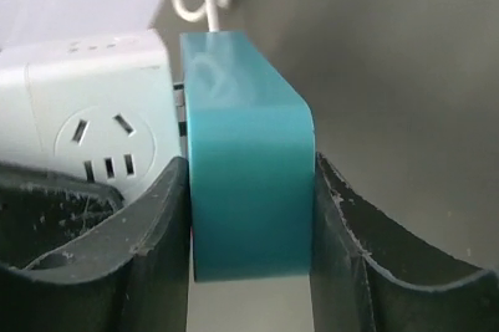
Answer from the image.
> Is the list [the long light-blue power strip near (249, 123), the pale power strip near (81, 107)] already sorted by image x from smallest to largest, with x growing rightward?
no
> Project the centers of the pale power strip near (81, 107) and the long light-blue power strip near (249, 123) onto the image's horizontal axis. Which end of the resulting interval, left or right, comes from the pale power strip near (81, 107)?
left
